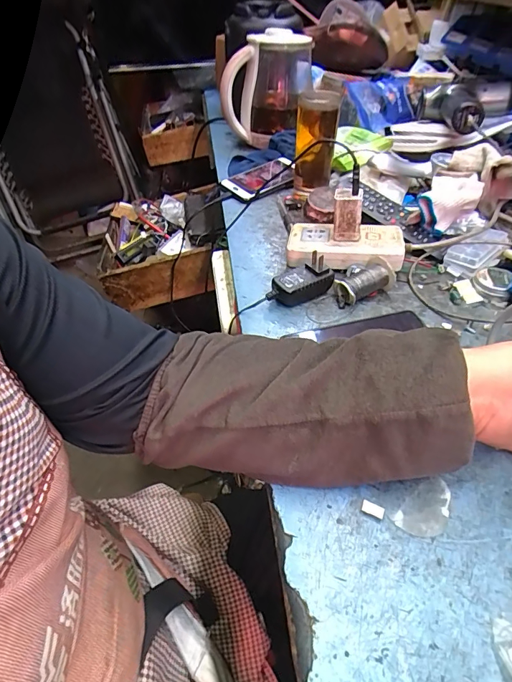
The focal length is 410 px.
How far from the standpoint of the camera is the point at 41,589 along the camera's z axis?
234 millimetres

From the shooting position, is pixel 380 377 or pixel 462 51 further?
pixel 462 51

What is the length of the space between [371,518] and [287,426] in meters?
0.097

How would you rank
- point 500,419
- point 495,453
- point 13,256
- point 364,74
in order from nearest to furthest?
point 13,256 < point 500,419 < point 495,453 < point 364,74

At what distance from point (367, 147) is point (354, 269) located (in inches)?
12.40

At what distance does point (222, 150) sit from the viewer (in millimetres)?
836

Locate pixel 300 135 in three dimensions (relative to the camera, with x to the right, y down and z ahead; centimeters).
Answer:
(7.3, -34.2, 67.8)

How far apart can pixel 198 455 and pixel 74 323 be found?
0.447ft

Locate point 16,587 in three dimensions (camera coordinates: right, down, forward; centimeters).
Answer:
(-12.7, 13.1, 21.6)

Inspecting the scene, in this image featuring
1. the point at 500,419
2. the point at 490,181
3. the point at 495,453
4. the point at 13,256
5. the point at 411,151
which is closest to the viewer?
the point at 13,256

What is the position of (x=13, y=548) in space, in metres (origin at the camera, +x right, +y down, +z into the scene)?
(-0.137, 0.117, 0.230)

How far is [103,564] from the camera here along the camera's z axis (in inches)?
12.66

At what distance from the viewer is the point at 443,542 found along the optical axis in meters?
0.296

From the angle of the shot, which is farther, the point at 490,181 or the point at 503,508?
the point at 490,181

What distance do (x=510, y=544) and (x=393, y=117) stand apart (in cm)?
85.2

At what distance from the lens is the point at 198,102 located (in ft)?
4.438

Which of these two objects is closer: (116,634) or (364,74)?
(116,634)

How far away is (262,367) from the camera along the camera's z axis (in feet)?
1.022

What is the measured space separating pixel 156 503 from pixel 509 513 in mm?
435

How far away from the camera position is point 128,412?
1.004ft

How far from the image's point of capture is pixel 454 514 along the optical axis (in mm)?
310

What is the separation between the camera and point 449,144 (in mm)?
729

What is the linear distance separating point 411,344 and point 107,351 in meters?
0.221
